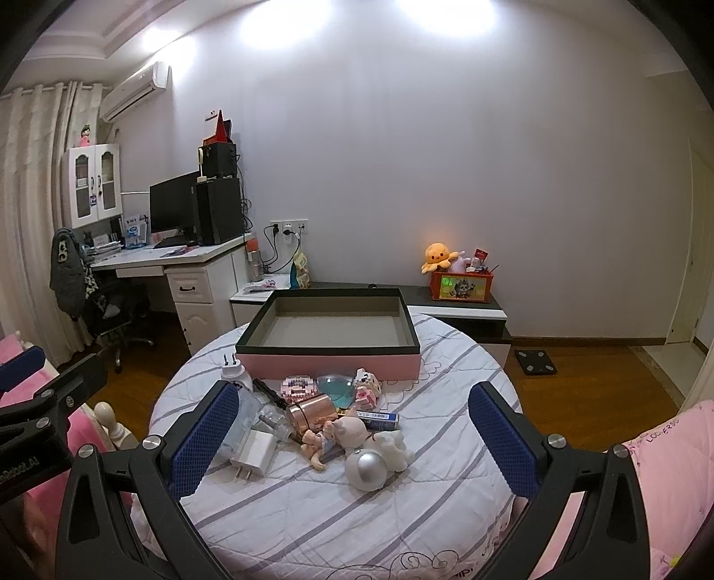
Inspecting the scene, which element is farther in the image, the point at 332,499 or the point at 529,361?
the point at 529,361

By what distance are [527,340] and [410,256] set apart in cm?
101.6

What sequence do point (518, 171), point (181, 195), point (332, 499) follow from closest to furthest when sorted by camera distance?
point (332, 499)
point (518, 171)
point (181, 195)

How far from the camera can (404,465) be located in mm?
249

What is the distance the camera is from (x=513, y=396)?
344 mm

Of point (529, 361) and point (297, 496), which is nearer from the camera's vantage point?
point (297, 496)

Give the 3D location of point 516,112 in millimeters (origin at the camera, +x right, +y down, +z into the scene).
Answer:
(958, -1126, 1084)

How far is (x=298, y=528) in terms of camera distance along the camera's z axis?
0.193m

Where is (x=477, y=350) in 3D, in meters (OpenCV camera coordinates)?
(0.228, 0.080, 0.458)

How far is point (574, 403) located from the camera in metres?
1.085

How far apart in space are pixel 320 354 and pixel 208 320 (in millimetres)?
1175

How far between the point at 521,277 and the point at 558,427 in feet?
3.044

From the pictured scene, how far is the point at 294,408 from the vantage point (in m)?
0.300

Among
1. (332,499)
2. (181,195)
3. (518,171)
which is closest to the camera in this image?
(332,499)

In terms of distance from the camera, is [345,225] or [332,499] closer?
[332,499]

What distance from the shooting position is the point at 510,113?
1096 mm

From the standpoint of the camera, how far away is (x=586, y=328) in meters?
1.502

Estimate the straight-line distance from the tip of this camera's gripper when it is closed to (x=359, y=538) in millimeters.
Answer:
184

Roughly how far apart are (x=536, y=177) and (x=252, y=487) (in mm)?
1818

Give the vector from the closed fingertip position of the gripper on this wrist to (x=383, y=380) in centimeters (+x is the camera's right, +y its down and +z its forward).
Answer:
(4.7, 7.5, 27.4)

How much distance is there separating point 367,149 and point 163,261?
4.169 ft

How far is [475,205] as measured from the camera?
137.4 cm

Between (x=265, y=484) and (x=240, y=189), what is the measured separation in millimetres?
1696

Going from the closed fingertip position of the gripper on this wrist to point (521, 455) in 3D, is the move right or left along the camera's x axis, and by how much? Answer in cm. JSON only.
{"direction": "right", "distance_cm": 5.0}

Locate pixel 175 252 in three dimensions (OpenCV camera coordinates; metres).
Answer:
(-0.992, -0.300, 1.303)

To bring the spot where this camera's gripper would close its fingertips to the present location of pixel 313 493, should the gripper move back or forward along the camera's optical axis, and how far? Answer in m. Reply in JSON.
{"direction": "forward", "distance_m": 0.103}

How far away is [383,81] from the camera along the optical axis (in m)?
1.163
